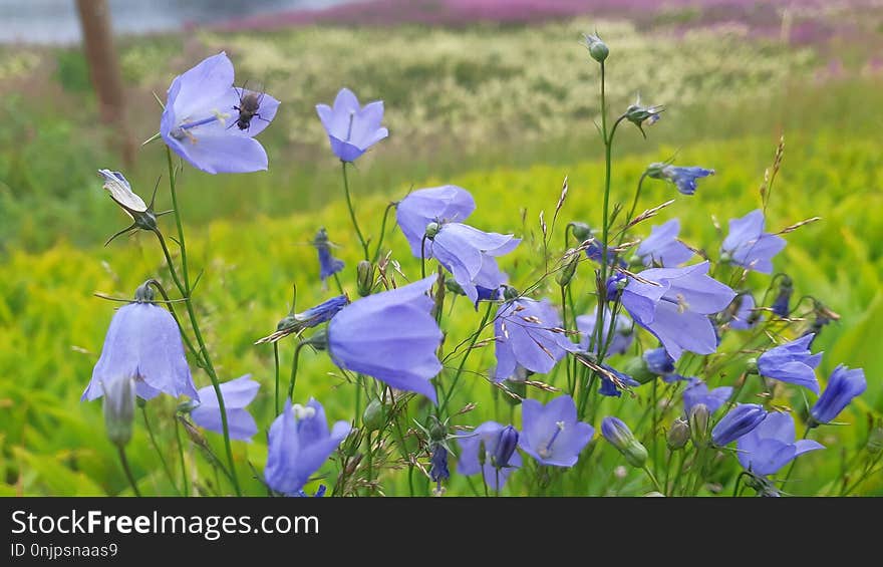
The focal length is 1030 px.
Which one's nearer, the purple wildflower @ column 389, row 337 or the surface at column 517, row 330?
the purple wildflower @ column 389, row 337
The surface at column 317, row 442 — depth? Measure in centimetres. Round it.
20 centimetres
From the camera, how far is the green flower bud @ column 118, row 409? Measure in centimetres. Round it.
18 centimetres
